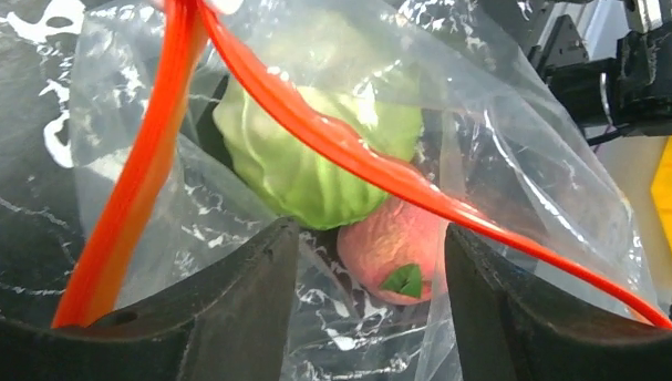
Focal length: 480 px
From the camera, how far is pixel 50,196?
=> 202 mm
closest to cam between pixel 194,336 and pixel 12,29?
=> Pixel 194,336
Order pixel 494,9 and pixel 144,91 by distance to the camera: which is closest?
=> Pixel 144,91
